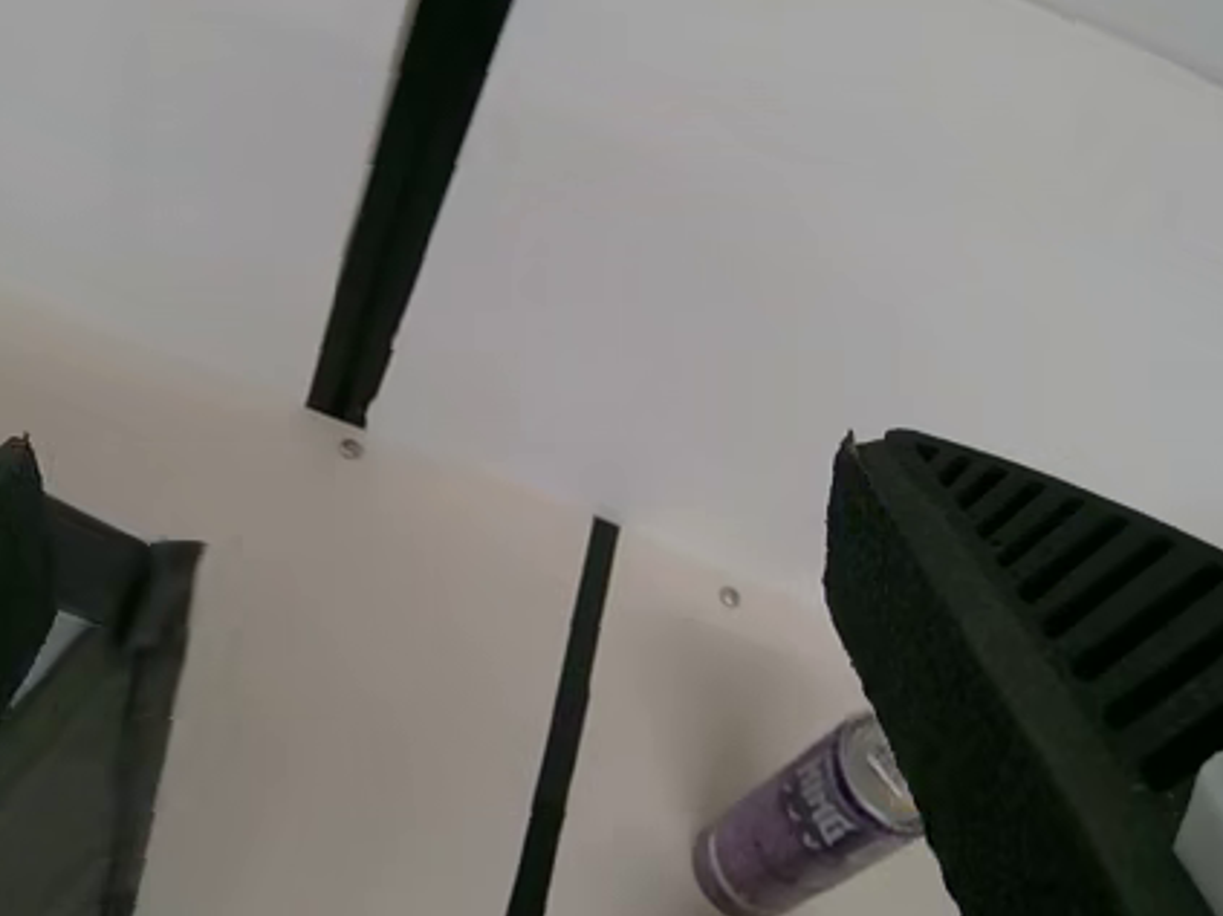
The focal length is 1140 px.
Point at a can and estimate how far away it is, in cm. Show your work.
Location: (831, 813)
Edges: (775, 779), (834, 885)
Size in the image = √((834 - 775)² + (885 - 779)²) = 121 px
Physical size ≈ 5.6 cm
Distance from the camera = focal length · physical size / size in the image = 1140 · 5.6 / 121 = 52.8 cm
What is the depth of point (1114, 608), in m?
0.08
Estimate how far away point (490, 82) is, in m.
0.52
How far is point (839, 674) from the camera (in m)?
0.72
